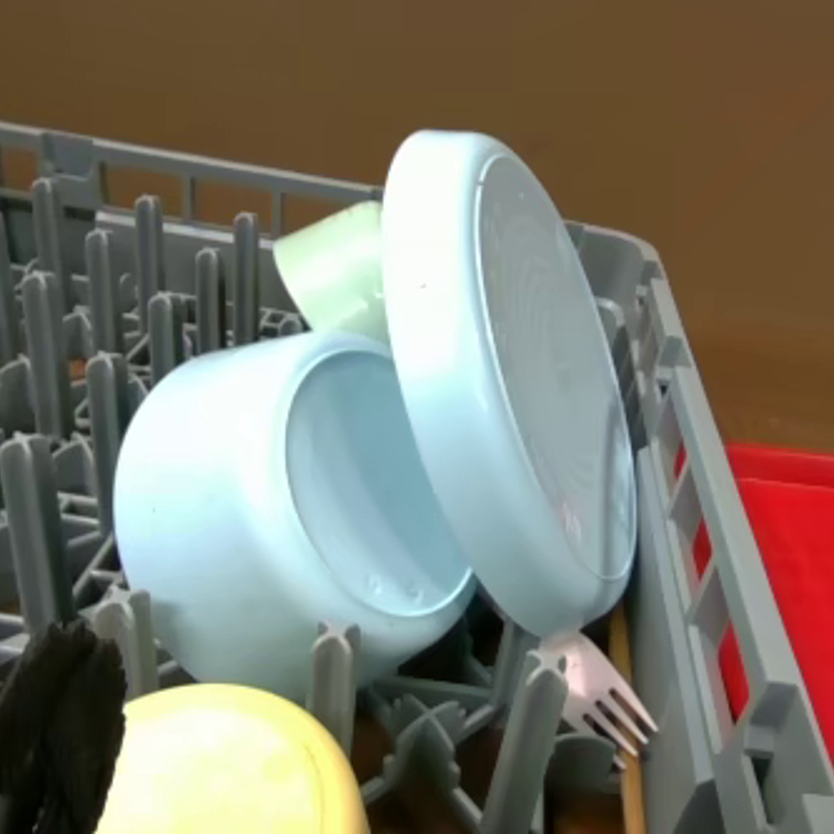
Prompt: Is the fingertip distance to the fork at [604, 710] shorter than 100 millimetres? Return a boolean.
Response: False

